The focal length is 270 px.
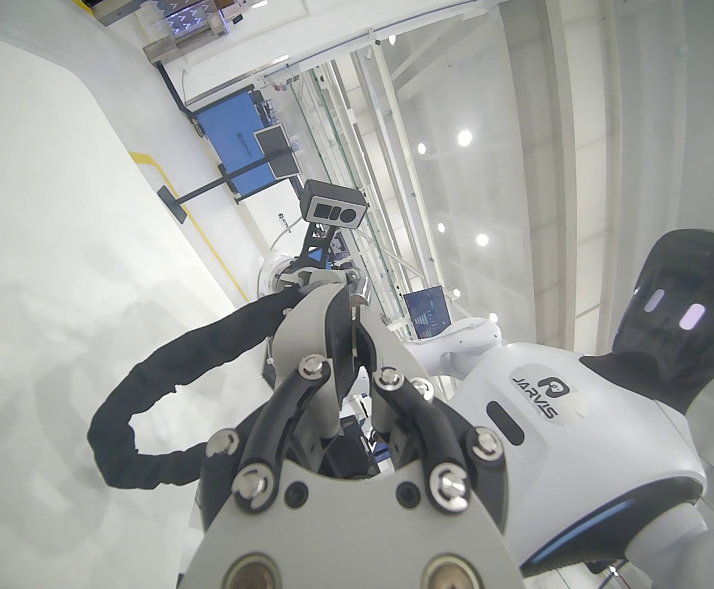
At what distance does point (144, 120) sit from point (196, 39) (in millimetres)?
1720

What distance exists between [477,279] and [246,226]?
450.3 centimetres

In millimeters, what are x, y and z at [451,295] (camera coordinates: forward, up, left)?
(5258, 201, -1958)

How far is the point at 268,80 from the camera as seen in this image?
11.664 ft

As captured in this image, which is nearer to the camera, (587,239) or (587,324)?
(587,239)

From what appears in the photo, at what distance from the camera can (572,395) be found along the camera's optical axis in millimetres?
323

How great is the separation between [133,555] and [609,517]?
18.78 inches

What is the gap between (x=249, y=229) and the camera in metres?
4.201

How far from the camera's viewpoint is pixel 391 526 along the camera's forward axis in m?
0.053

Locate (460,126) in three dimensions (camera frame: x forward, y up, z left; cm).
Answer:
(413.4, 285.3, -172.2)

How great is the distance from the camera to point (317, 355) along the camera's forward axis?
9.5 centimetres

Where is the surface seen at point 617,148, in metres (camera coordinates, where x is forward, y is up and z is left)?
(3.302, 2.141, -3.601)

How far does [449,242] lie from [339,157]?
109.19 inches

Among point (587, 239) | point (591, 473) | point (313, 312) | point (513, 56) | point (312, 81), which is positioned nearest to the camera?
point (313, 312)

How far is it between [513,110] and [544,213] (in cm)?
160.5

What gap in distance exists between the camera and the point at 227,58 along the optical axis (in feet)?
10.606

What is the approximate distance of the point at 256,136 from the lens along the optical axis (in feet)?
7.290

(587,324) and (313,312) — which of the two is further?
(587,324)

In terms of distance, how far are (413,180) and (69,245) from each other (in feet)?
17.557

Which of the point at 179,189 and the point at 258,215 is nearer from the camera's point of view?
the point at 179,189

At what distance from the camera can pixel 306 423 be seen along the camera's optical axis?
0.284 feet

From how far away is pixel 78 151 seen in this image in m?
0.373

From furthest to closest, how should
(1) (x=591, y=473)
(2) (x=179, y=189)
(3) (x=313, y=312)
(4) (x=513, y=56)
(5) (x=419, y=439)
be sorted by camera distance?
(4) (x=513, y=56) → (2) (x=179, y=189) → (1) (x=591, y=473) → (3) (x=313, y=312) → (5) (x=419, y=439)
